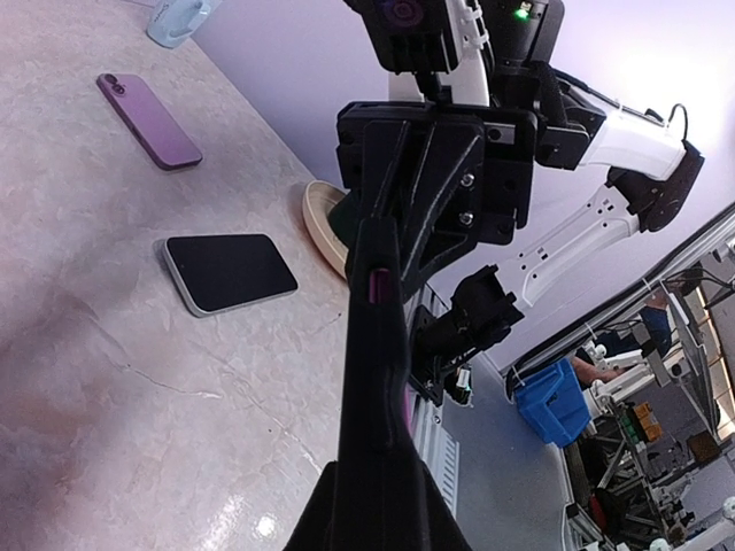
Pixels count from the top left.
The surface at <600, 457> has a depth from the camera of 319.1 cm.
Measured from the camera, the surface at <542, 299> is 73.9 cm away.
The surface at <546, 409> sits 71.1 cm from the camera.
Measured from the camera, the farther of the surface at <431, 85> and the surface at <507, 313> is the surface at <507, 313>.
